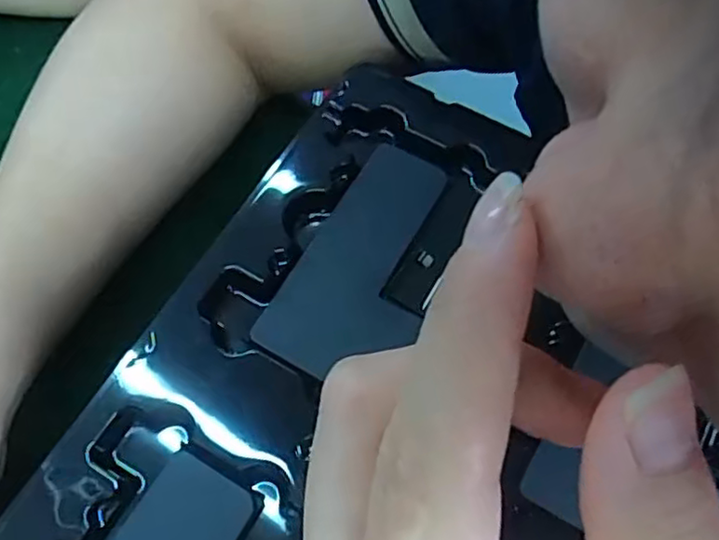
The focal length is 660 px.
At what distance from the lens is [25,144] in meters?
0.257

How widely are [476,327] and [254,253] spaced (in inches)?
6.09

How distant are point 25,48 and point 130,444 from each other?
24.3 cm

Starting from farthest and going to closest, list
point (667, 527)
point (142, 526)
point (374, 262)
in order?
point (374, 262) → point (142, 526) → point (667, 527)

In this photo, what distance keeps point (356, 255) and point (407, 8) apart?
0.103m

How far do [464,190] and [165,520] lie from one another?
156 mm

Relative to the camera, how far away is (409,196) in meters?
0.252

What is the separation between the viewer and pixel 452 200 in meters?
0.252

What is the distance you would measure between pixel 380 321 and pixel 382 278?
17 millimetres

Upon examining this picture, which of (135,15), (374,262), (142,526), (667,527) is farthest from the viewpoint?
(135,15)

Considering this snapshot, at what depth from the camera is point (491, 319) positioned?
0.087m

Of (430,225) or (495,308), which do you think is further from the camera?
(430,225)

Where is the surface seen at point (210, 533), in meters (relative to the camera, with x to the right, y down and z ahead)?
(-0.045, 0.080, 0.199)

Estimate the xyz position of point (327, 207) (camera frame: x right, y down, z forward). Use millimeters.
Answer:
(-12, -24, 248)

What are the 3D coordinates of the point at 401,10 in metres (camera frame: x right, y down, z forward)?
(0.017, -0.104, 0.263)

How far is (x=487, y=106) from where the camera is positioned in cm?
30.9

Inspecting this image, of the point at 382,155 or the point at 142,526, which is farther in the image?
the point at 382,155

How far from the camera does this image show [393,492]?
87 millimetres

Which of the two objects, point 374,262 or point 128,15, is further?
point 128,15

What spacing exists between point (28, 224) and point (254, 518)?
13.3cm

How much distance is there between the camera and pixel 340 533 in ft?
0.327

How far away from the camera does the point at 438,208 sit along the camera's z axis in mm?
250

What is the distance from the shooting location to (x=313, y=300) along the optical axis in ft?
0.762
